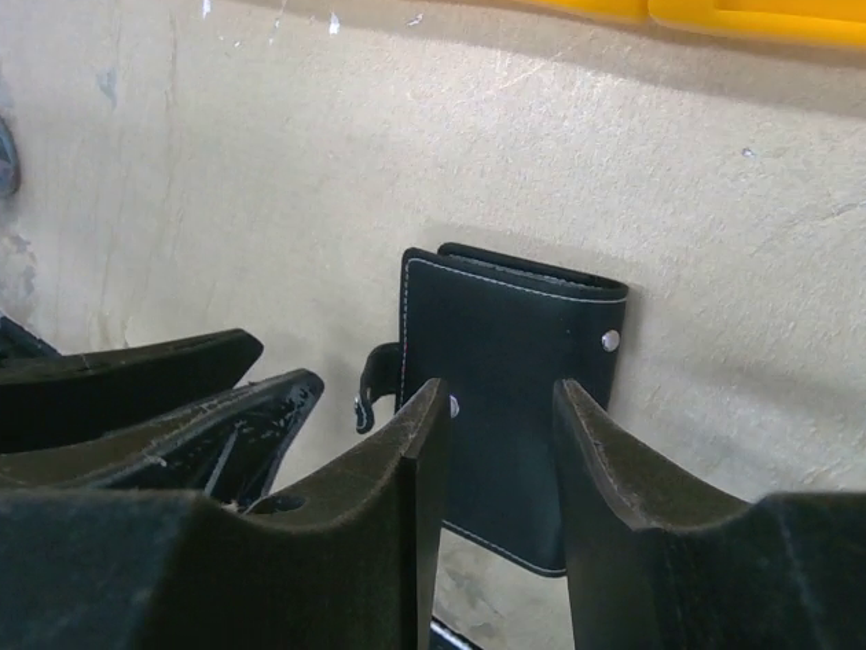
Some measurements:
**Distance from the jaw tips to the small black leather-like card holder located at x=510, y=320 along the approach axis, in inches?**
1.6 inches

